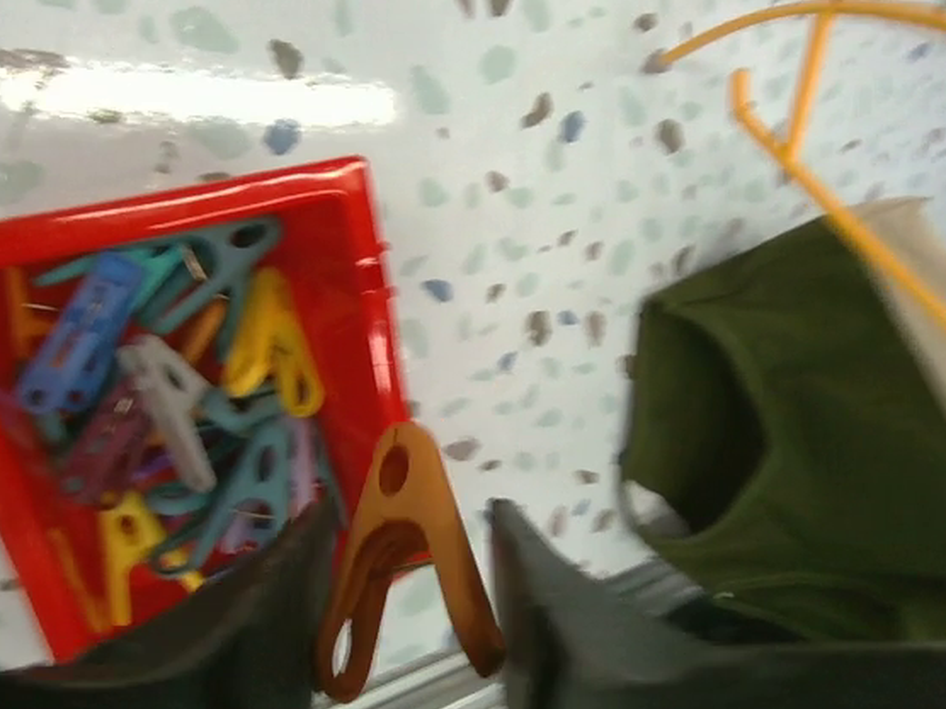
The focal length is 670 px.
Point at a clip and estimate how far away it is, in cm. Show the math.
Location: (68, 369)
Edge pixels: (39, 413), (135, 267)
Size in pixels = √((135 - 39)² + (413 - 267)²) = 175 px
Actual size ≈ 5.4 cm
Depth = focal length · actual size / size in pixels = 670 · 5.4 / 175 = 20.7 cm
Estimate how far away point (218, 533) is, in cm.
23.6
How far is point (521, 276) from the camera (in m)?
0.33
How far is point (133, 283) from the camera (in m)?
0.21
